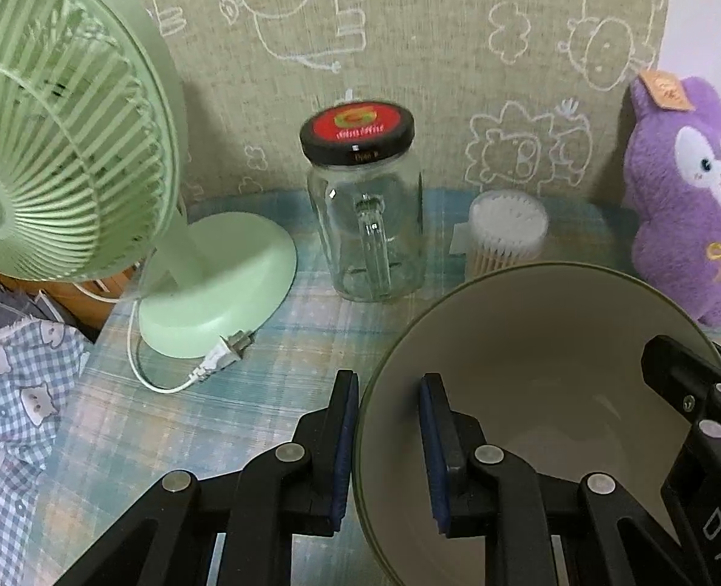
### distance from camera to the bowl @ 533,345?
~5.3 inches

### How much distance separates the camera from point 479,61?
~9.9 inches

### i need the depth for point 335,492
~2.9 inches

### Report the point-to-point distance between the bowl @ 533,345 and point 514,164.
~9.8 inches

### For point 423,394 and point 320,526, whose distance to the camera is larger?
point 423,394

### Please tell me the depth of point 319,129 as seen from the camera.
~8.3 inches

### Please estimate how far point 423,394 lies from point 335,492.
~1.7 inches

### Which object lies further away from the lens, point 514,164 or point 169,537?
point 514,164

